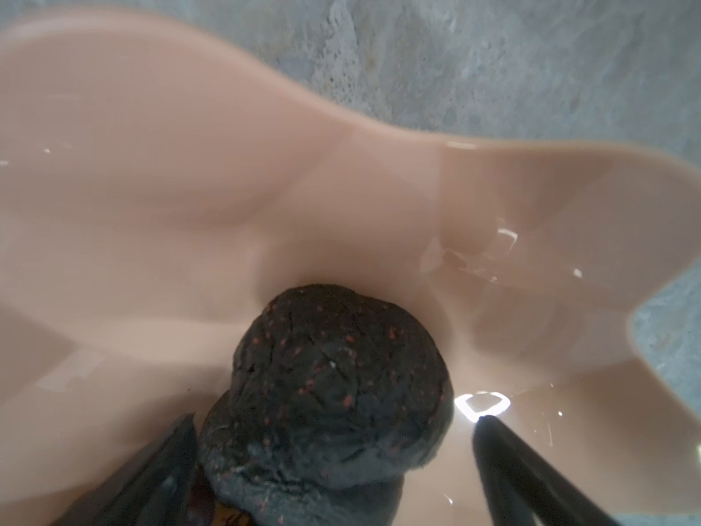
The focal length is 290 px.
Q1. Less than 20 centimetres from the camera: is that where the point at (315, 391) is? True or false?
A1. True

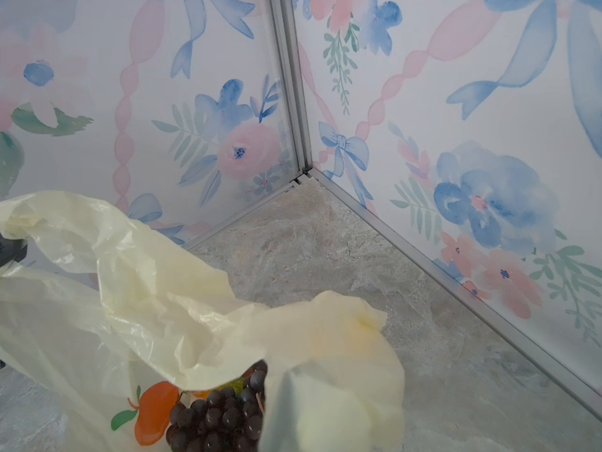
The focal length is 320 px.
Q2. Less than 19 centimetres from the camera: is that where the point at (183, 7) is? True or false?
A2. False

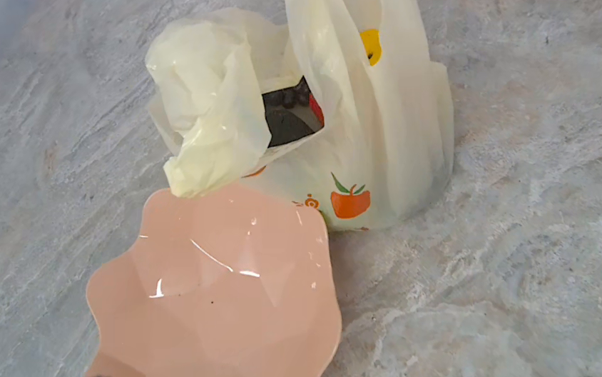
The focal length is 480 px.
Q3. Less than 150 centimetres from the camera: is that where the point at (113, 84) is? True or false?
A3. True

